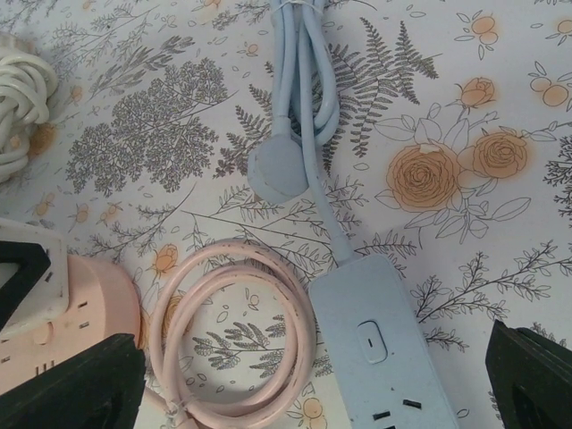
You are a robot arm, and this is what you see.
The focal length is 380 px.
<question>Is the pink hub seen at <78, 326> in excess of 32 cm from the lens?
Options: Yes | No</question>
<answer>No</answer>
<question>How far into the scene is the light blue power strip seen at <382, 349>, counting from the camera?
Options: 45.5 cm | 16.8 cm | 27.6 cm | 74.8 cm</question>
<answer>16.8 cm</answer>
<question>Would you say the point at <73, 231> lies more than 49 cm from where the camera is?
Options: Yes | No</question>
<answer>No</answer>
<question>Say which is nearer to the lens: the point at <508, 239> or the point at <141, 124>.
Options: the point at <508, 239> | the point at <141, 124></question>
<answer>the point at <508, 239></answer>
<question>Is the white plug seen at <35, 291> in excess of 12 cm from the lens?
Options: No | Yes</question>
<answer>Yes</answer>
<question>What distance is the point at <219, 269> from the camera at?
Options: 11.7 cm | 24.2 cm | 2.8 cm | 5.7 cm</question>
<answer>24.2 cm</answer>
